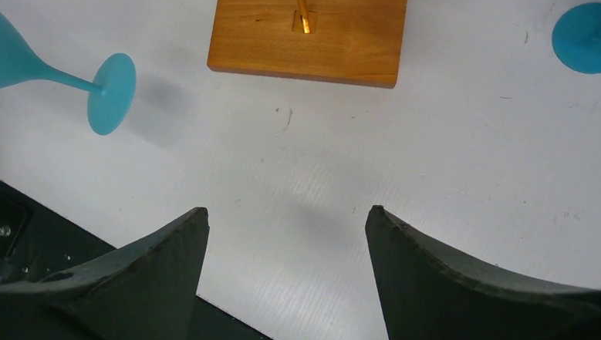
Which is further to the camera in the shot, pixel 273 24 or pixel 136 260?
pixel 273 24

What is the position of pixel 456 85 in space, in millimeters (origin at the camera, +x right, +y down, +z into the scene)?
(169, -91, 366)

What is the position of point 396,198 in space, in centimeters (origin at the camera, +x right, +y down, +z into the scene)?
(10.4, 3.1, 36.4)

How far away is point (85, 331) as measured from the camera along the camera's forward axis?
0.194 ft

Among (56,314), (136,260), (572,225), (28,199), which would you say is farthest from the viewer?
(28,199)

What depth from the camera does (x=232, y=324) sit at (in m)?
0.374

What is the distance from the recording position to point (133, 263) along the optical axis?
8.2cm

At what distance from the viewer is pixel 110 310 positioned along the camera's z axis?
0.067 metres

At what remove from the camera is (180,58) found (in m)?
0.405

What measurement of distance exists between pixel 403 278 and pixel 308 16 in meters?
0.320

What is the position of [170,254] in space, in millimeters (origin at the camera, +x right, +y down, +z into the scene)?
(-40, 26, 101)

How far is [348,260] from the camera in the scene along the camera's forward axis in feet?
1.195

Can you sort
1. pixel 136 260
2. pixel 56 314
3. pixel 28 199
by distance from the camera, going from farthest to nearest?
1. pixel 28 199
2. pixel 136 260
3. pixel 56 314

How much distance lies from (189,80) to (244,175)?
137mm

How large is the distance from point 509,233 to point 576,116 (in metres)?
0.140

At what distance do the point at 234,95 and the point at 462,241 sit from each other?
0.985 feet

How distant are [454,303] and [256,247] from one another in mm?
320

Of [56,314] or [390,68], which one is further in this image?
[390,68]

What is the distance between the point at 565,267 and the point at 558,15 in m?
0.264

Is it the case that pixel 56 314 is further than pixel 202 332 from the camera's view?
No

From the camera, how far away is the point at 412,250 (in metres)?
0.096

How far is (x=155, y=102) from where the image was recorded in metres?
0.404

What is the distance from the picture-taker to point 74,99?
0.418m
